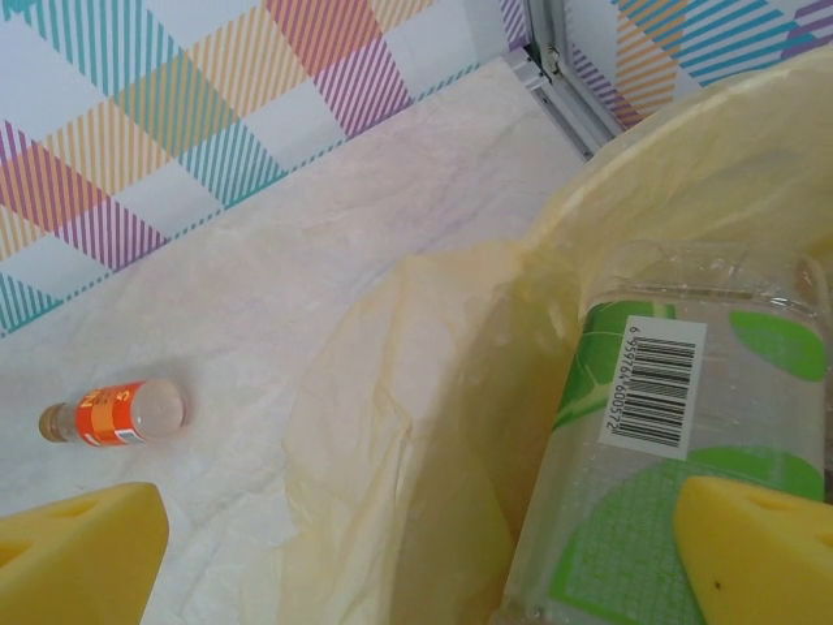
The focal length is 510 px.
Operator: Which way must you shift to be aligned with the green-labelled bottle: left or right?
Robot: Right
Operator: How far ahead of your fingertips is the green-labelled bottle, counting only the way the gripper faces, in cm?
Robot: About 1.2 cm
